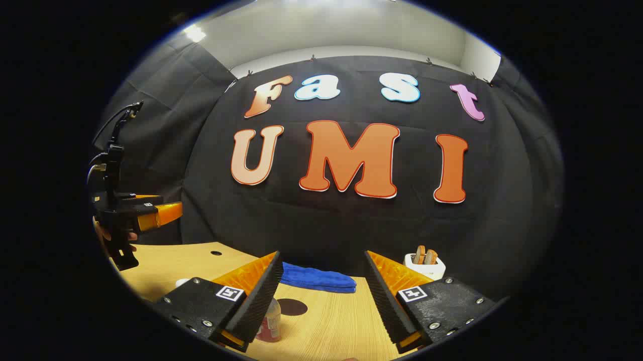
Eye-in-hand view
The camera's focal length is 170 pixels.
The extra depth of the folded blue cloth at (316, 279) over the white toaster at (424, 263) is 12.6 centimetres.
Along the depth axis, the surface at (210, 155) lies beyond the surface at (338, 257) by 20.0 centimetres.
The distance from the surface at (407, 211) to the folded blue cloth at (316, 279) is 38.0 centimetres.
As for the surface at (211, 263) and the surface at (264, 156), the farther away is the surface at (264, 156).
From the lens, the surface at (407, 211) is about 44.8 centimetres away.
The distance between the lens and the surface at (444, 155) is 42.4 centimetres.
